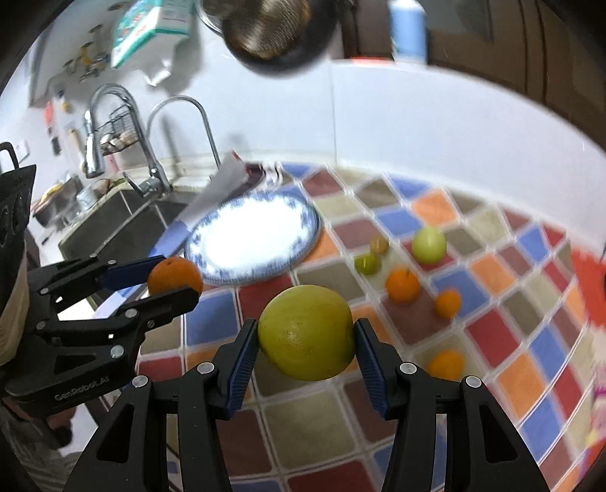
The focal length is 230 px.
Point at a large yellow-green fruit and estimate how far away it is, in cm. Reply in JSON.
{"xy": [307, 337], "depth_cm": 9.3}
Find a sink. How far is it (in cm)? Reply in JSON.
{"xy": [114, 223], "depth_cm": 54.0}
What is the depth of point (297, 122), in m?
0.404
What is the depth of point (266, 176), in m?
0.495
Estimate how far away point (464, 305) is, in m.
0.238
